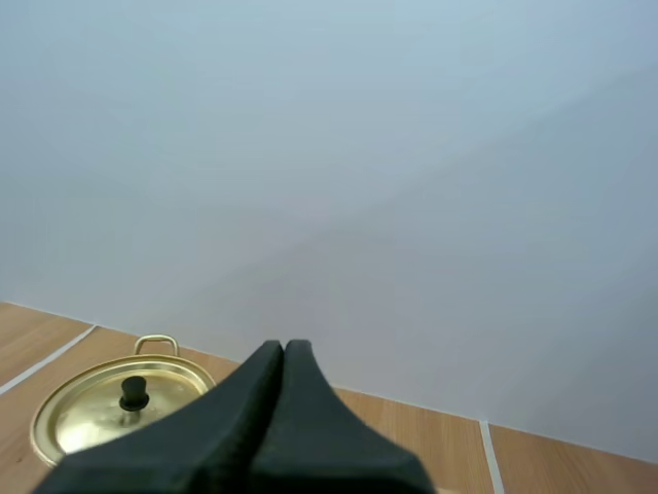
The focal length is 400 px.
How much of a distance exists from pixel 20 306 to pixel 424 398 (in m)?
0.71

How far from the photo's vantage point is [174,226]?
57.7 centimetres

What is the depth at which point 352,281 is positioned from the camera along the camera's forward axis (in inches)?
21.61

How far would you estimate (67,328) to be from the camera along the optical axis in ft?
2.19

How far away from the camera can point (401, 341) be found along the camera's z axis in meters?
0.56

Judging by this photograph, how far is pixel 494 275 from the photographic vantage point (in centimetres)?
50.4

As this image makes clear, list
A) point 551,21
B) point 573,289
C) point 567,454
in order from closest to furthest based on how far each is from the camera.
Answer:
point 551,21, point 573,289, point 567,454

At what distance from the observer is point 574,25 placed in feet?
1.32

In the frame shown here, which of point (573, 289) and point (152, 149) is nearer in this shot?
point (573, 289)

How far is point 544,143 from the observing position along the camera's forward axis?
442 mm

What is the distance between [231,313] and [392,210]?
29.2cm

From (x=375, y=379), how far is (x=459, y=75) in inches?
16.61

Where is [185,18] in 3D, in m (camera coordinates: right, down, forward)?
(-0.174, -0.278, 0.470)

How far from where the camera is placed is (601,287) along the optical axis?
18.97 inches

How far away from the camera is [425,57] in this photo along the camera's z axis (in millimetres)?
437

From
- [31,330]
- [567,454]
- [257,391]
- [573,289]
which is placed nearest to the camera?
[257,391]

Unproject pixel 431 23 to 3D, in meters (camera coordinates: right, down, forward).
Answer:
(0.107, -0.245, 0.425)

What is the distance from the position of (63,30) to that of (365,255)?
48.3cm

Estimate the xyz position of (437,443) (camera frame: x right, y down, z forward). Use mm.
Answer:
(142, 257, 530)

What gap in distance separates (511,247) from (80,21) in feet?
1.99

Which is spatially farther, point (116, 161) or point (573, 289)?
point (116, 161)

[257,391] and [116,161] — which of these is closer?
[257,391]

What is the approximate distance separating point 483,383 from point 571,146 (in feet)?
1.08
